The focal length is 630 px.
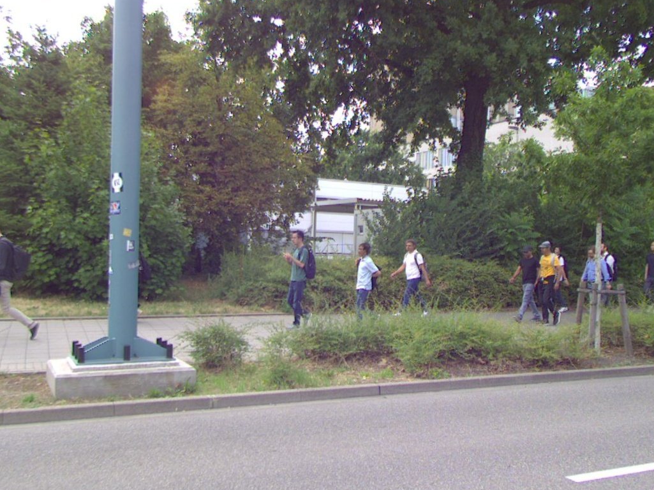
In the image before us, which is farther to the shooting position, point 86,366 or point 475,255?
point 475,255

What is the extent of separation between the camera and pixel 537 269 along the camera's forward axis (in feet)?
46.0

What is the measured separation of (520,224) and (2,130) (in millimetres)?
13328

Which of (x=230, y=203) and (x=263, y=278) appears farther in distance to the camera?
(x=230, y=203)

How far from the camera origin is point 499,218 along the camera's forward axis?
17.2 metres

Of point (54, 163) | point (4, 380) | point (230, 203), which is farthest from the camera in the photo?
point (230, 203)

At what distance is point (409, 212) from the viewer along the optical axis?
16409mm

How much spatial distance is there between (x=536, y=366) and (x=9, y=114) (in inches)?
577

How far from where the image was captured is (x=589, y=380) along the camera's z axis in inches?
332

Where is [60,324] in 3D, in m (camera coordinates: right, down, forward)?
(-4.73, 1.36, 10.97)

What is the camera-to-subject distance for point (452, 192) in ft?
56.7

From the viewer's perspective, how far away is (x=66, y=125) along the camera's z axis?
14.8 m

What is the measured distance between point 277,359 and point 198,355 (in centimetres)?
110

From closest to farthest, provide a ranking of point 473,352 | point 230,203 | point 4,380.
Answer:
point 4,380
point 473,352
point 230,203

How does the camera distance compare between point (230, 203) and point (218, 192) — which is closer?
point (218, 192)

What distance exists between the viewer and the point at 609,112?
924cm

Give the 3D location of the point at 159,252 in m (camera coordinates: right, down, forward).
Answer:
(-4.32, 0.18, 16.13)

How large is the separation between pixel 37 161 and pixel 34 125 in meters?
2.06

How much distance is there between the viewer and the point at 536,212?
17.3 meters

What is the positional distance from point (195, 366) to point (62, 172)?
9.01 meters

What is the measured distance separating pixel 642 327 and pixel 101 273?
463 inches

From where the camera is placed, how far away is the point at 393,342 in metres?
8.45

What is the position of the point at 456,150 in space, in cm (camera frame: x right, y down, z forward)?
(485, -339, 2419)
